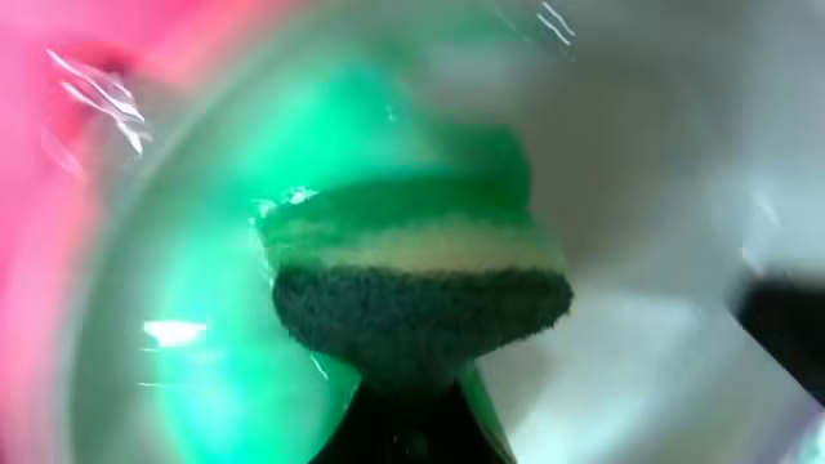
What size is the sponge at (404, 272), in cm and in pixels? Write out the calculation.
Physical span ≈ 5.6 cm
Opposite edges: (298, 339), (520, 201)
Span in the image = √((520 − 298)² + (339 − 201)²) = 261 px
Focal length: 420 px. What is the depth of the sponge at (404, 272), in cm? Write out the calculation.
Depth = focal length × physical span ÷ span in the image = 420 × 5.6 ÷ 261 = 9.0 cm
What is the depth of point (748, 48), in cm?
9.1
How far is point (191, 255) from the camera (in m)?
0.082
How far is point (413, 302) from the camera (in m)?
0.083
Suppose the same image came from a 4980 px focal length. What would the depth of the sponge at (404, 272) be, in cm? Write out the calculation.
Depth = focal length × physical span ÷ span in the image = 4980 × 5.6 ÷ 261 = 106.9 cm
